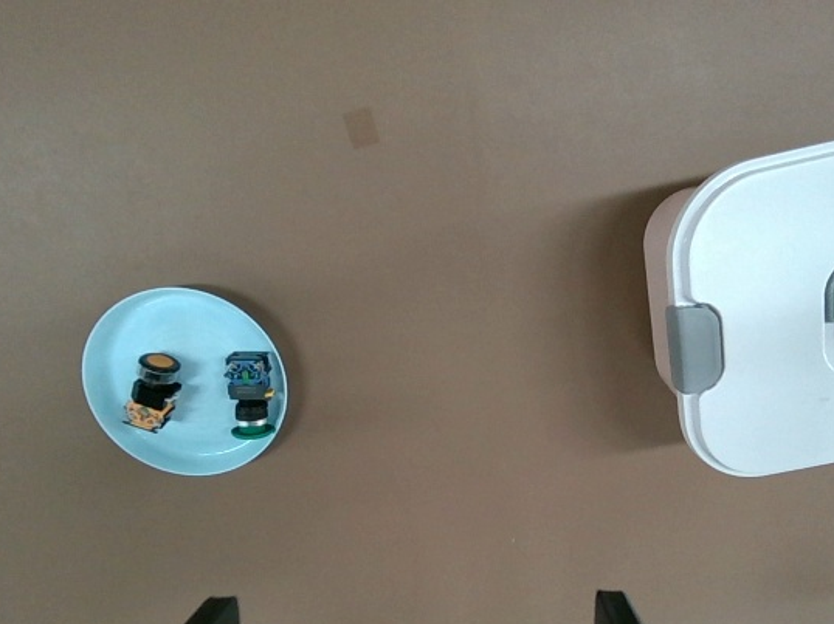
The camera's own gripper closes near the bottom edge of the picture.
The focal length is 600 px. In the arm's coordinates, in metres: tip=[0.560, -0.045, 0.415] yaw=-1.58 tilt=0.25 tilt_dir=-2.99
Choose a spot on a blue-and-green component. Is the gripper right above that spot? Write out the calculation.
Blue-and-green component: at (248, 367)
Going straight down, the gripper lands at: (428, 296)
Error right in the picture ≈ -0.167 m
Error up in the picture ≈ -0.058 m
Picture right, in the arm's axes = (cos(yaw), sin(yaw)) = (cos(-1.58), sin(-1.58)) = (-0.009, -1.000)
Picture up, in the arm's axes = (-sin(yaw), cos(yaw)) = (1.000, -0.009)
Move = error right · picture right + error up · picture up = -0.167 · (-0.009, -1.000) + (-0.058) · (1.000, -0.009) = (-0.056, 0.168) m
New position = tip + move = (0.560, -0.045) + (-0.056, 0.168) = (0.504, 0.123) m
Length of the move = √((-0.056)² + 0.168²) = 0.177 m
Lined up (within 0.02 m)? 0.177 ≥ 0.02, so no
